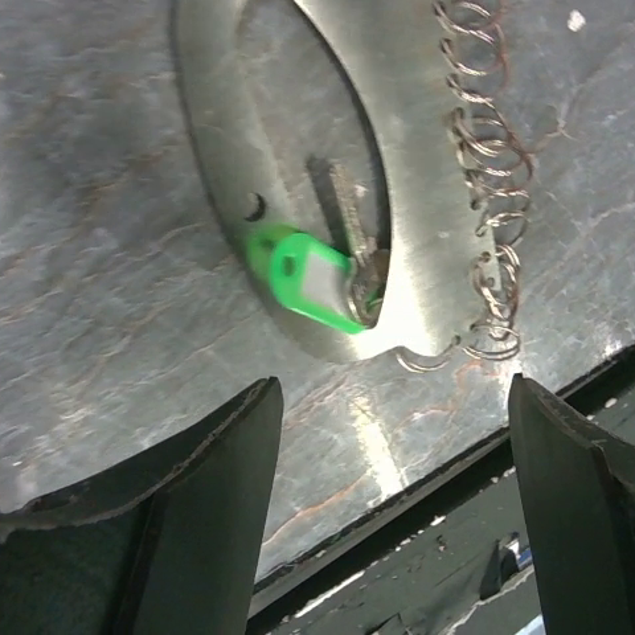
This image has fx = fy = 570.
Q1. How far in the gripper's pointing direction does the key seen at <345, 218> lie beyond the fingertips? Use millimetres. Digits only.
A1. 57

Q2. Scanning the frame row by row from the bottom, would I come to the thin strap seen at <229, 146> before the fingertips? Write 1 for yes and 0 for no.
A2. 0

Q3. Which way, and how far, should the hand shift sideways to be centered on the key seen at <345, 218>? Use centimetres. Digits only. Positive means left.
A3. 1.6

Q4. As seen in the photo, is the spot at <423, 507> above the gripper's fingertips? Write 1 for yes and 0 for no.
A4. 0

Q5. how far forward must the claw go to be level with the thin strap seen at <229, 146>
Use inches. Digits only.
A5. 2.1

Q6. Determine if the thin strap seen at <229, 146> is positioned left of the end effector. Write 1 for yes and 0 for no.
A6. 1

